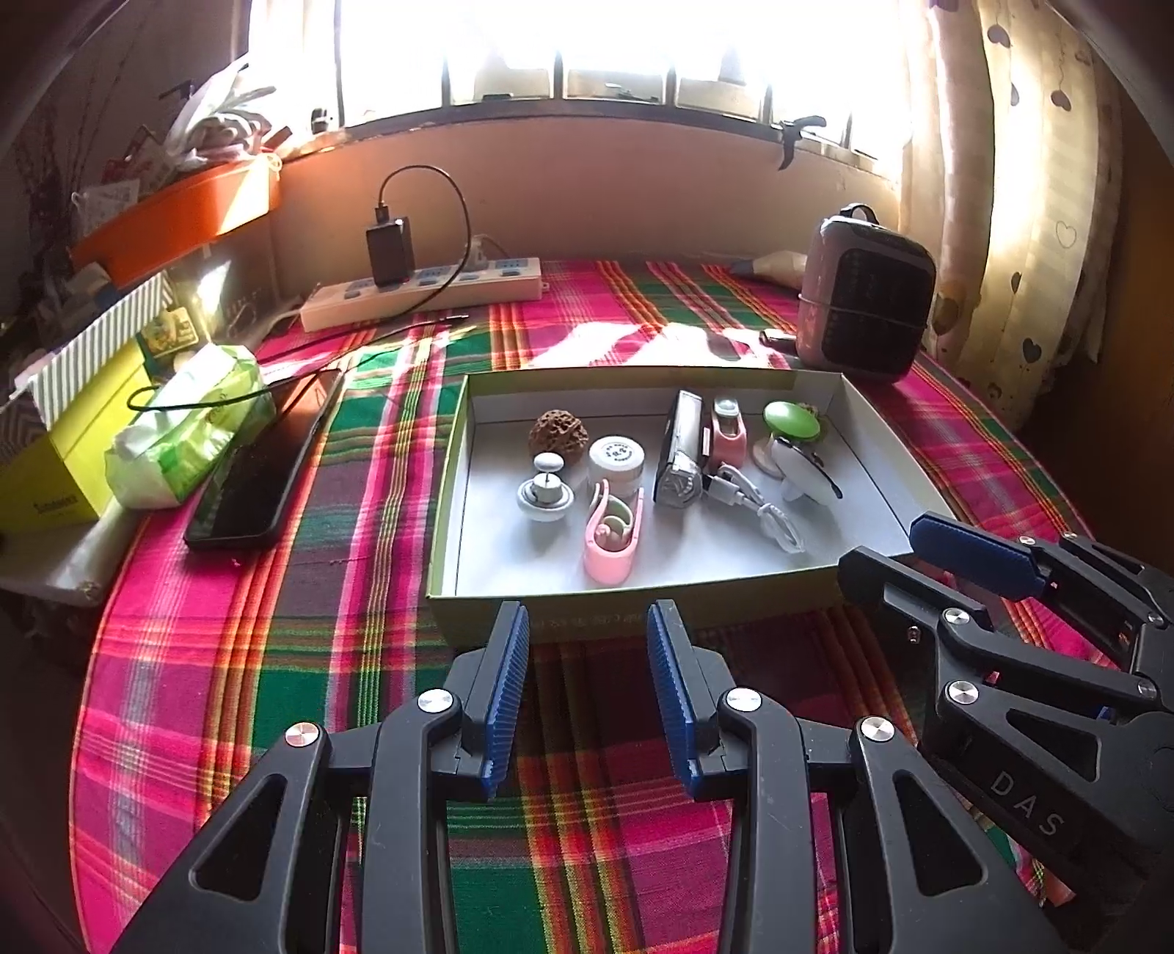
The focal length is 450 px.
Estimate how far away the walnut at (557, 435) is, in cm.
22.5
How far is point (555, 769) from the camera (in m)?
0.14
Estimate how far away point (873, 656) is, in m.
0.16
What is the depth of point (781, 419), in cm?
22.4
